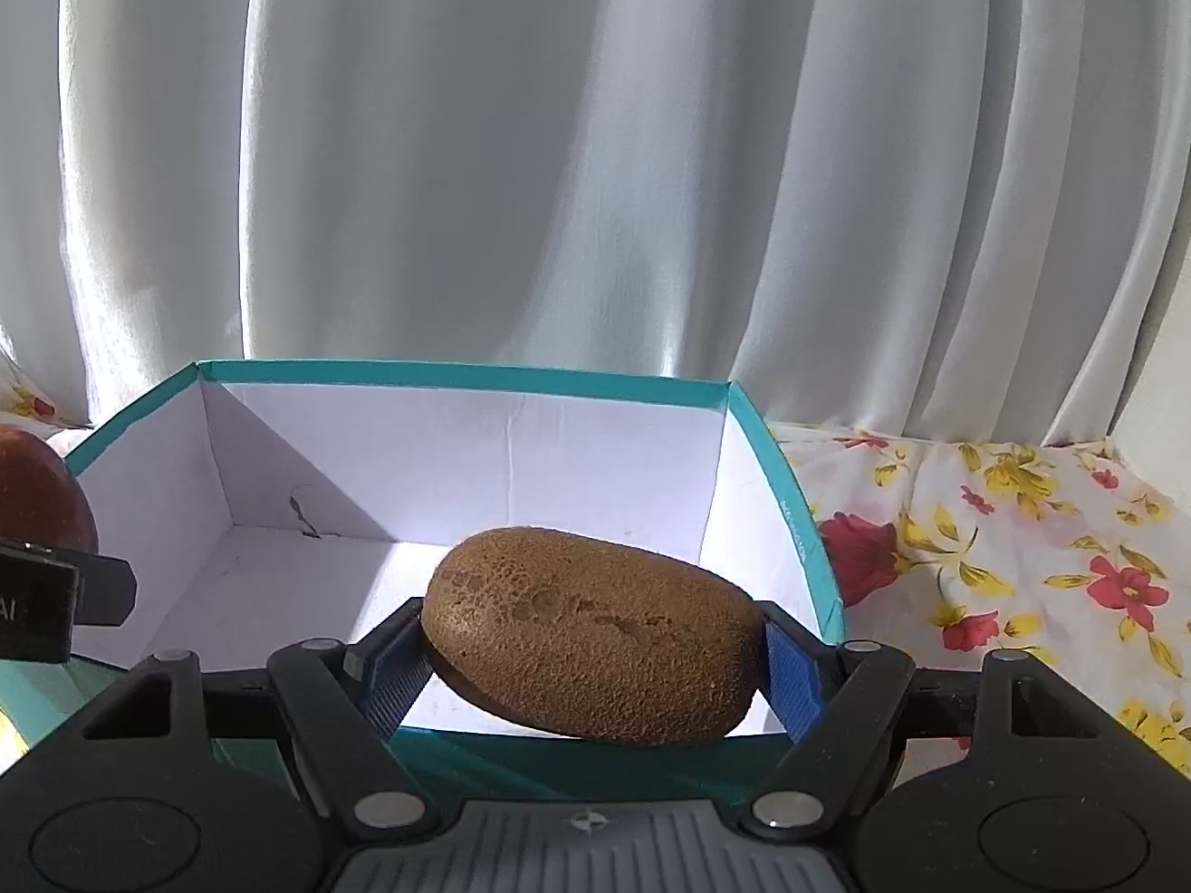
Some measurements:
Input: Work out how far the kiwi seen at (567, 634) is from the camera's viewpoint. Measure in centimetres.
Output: 11.4 centimetres
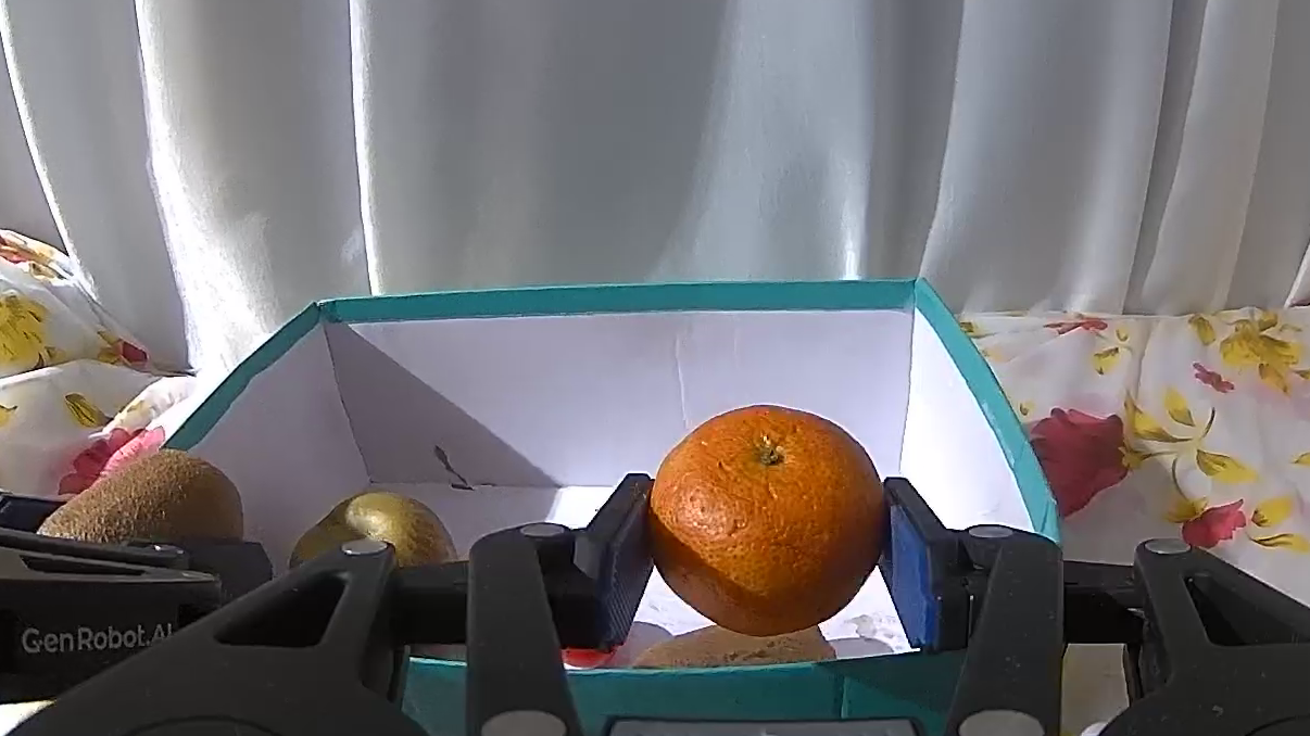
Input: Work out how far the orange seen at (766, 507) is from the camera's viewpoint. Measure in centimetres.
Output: 12.3 centimetres
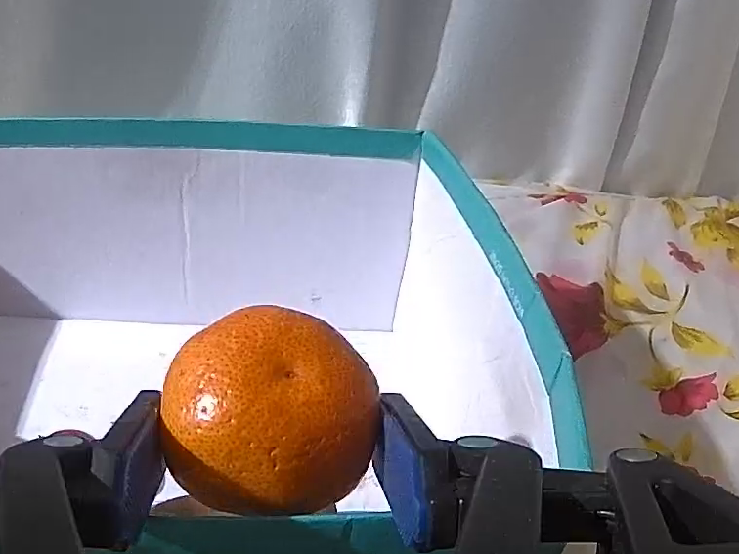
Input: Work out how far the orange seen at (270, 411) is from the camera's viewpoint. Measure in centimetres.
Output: 12.4 centimetres
